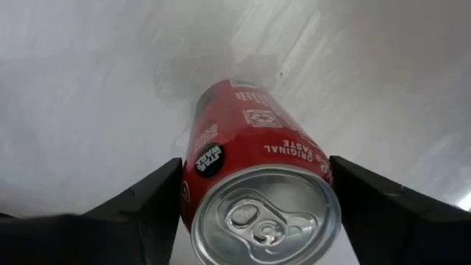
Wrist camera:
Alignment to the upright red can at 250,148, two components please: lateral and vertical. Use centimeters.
0.5 cm to the left / 2.3 cm up
